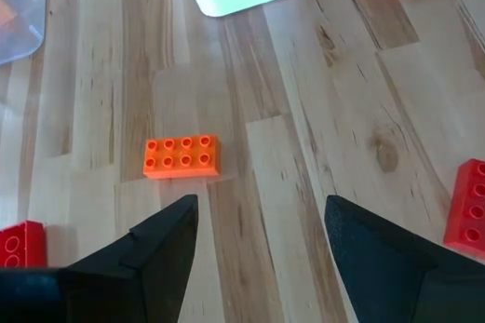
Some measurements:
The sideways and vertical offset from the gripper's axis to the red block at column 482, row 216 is 15.3 cm to the right and 5.0 cm down.
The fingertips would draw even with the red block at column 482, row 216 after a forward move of 7.9 cm.
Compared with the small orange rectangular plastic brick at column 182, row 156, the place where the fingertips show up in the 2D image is lower.
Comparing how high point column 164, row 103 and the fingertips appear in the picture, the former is higher.
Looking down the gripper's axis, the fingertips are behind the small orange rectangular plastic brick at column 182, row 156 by 14.4 cm.
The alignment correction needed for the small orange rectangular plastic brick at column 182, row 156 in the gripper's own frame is 5.9 cm to the left and 3.1 cm down.
